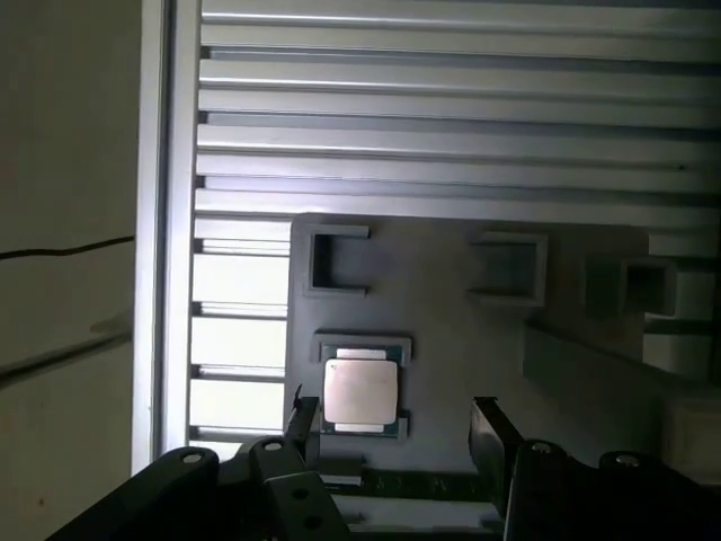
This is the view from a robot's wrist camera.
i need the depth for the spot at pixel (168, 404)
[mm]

~282 mm.

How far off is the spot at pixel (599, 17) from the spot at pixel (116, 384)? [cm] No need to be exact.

~123 cm.

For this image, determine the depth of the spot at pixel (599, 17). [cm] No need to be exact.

~27 cm.

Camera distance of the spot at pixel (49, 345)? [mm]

~1116 mm.

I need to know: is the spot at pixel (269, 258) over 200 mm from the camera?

Yes.

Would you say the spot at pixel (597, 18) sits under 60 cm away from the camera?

Yes.

